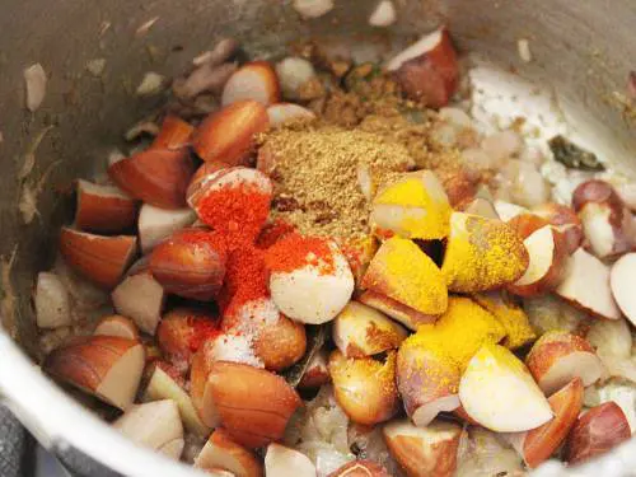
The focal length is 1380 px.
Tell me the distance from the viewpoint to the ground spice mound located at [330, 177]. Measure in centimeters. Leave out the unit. 38.7
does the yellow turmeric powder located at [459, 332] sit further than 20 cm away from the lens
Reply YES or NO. YES.
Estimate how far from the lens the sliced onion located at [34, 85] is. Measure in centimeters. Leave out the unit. 38.3
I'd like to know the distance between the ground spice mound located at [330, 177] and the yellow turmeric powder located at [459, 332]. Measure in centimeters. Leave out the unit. 5.7
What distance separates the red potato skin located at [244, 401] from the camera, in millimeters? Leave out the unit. 355
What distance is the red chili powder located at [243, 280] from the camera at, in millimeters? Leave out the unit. 374
